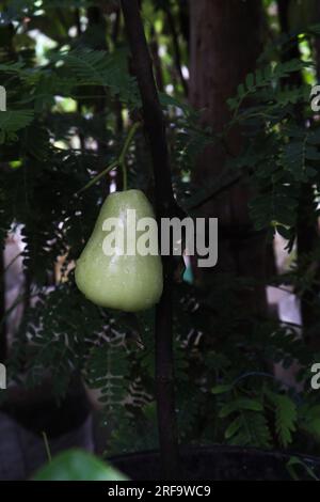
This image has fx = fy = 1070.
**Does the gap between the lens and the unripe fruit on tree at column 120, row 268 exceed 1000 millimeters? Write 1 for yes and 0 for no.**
0

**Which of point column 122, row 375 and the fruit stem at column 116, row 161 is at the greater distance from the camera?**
point column 122, row 375

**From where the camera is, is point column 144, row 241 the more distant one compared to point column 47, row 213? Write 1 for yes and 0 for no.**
0

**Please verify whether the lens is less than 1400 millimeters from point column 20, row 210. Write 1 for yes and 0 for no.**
1

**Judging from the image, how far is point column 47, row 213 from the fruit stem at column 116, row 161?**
181 millimeters

